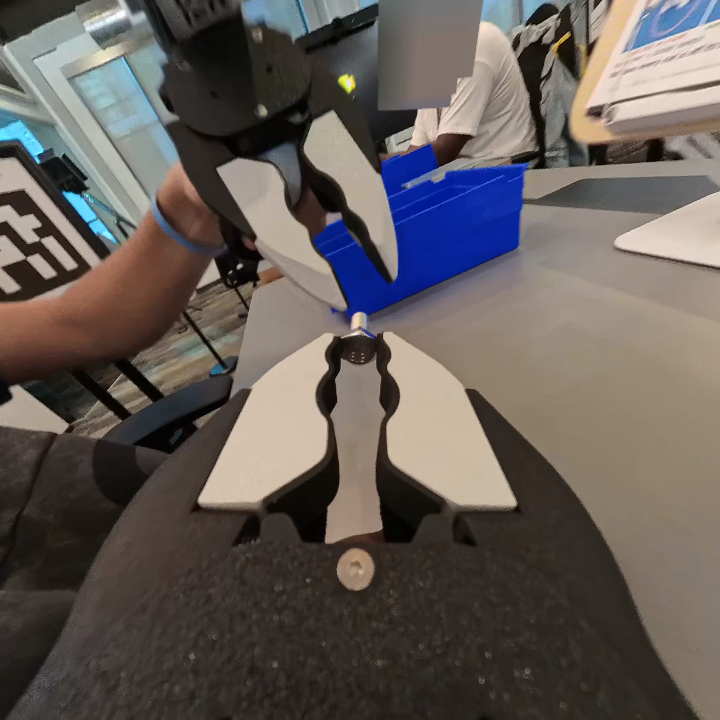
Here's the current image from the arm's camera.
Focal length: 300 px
<question>From where the camera is, is the blue bin seen at (448, 226) the more distant one compared to the grey table seen at (545, 389)?</question>
<answer>yes</answer>
<question>Along the viewing direction, how far away is pixel (304, 25) (inches)?</question>
<answer>151.1 inches</answer>
<question>Let me know the depth of pixel (140, 326). (Unit: inches)</question>
<answer>12.4 inches</answer>
<question>Is it the small silver hex bolt seen at (357, 352) or pixel (668, 407) that's farther from the camera?</question>
<answer>pixel (668, 407)</answer>
<question>Depth-wise, the dark chair seen at (156, 420) or pixel (414, 603): which comes first?</question>
<answer>pixel (414, 603)</answer>
<question>Is pixel (577, 201) farther from the camera than pixel (50, 131)?</question>
<answer>no</answer>
